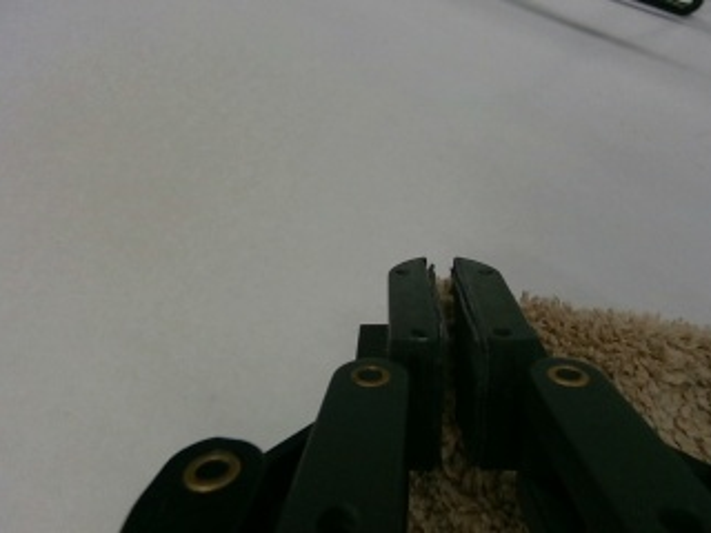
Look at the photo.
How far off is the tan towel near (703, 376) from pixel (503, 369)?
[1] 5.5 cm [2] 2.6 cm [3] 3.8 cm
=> 1
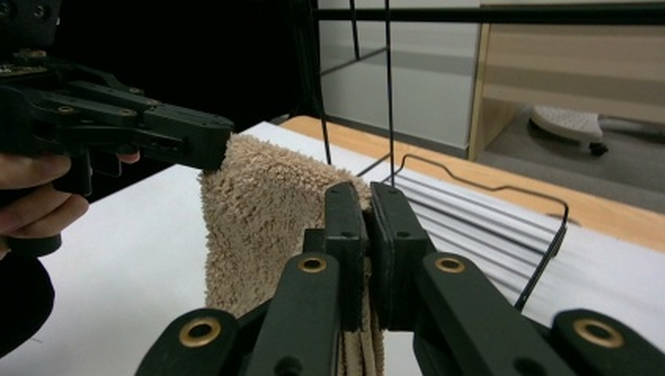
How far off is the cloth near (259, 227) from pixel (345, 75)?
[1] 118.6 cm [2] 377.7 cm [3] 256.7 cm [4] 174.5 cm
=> 4
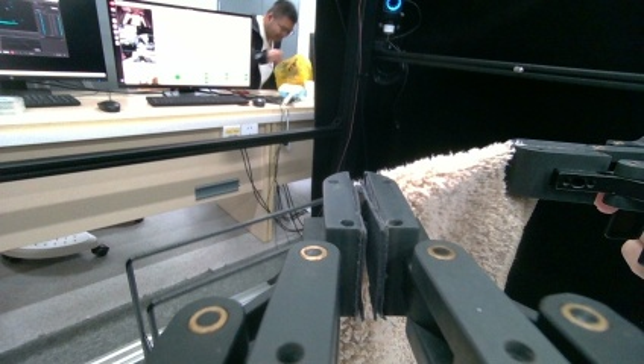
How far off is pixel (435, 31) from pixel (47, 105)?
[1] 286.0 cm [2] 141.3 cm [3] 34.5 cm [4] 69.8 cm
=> 2
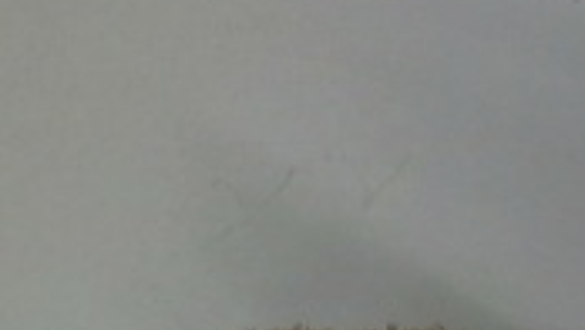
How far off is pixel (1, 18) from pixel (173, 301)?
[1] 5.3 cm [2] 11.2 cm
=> 2
